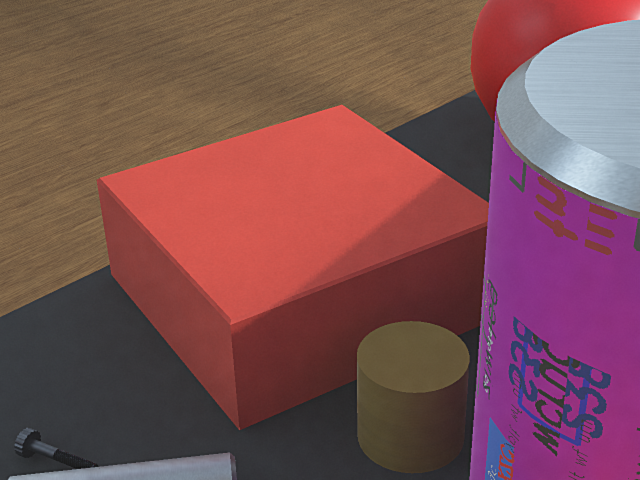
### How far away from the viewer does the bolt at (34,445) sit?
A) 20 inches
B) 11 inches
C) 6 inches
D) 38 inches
B) 11 inches

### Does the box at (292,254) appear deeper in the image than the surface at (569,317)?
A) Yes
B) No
A) Yes

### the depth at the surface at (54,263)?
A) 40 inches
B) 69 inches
B) 69 inches

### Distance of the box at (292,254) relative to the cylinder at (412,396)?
2 inches

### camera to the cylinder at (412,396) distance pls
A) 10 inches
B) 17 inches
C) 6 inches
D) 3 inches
A) 10 inches

